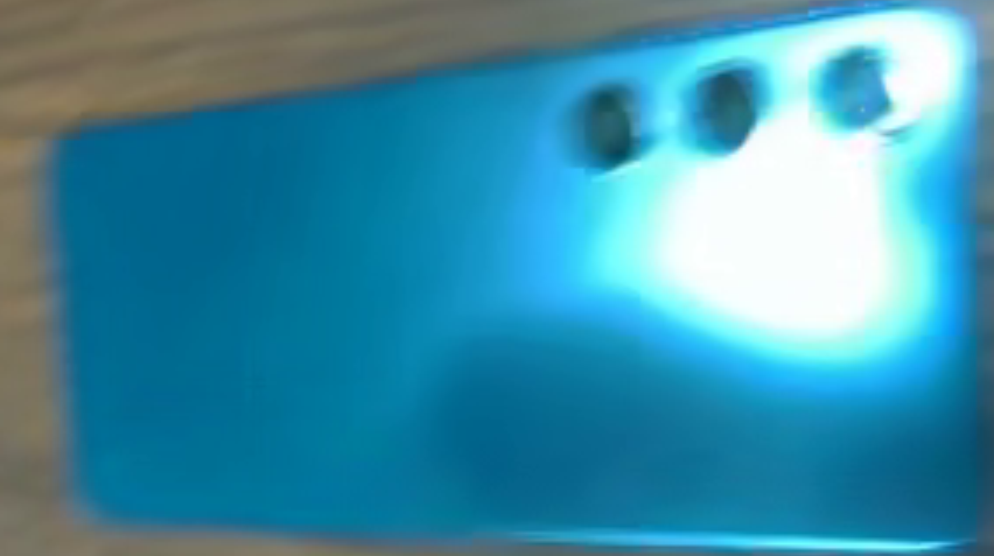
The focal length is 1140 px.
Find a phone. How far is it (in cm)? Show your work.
Location: (519, 312)
Opposite edges: (510, 60), (526, 539)
Span in the image = √((526 - 510)² + (539 - 60)²) = 479 px
Actual span ≈ 7.4 cm
Distance from the camera = focal length × actual span / span in the image = 1140 × 7.4 / 479 = 17.6 cm
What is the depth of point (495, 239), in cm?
17.6
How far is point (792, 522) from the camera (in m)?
0.16
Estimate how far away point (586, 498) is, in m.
0.17
